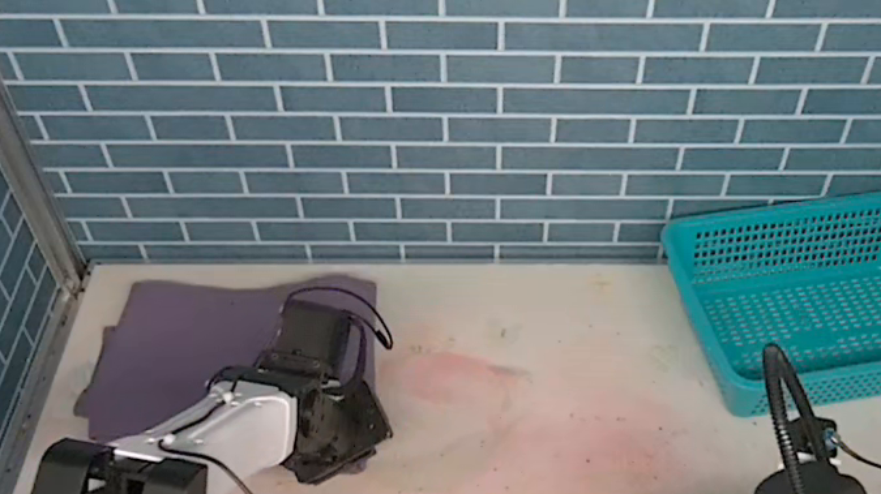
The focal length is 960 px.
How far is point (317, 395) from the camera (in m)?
0.767
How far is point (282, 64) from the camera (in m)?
1.041
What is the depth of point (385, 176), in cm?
116.3
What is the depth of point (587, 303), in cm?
121.2
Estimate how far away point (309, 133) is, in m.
1.112
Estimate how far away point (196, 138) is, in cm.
112.5
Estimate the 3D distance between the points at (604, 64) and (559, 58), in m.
0.050
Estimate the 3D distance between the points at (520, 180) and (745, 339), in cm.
33.5
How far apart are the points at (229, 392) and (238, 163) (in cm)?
52.0
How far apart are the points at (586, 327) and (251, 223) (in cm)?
44.9
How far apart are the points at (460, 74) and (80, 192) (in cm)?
50.1
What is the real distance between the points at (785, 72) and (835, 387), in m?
0.350
